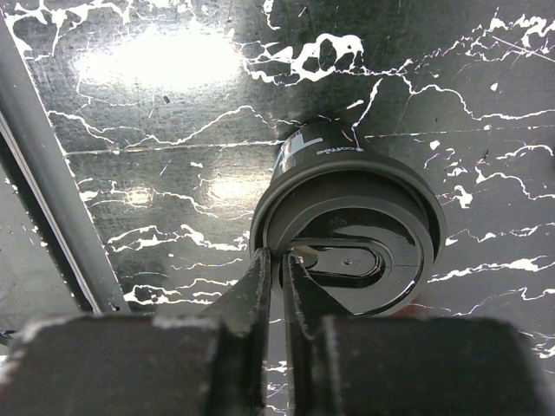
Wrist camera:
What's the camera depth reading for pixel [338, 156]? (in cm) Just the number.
13.4
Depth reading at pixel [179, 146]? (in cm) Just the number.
23.2
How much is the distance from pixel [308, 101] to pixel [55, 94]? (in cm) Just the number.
15.9
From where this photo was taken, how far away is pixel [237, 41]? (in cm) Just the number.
19.8
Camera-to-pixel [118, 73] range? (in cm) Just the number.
20.6
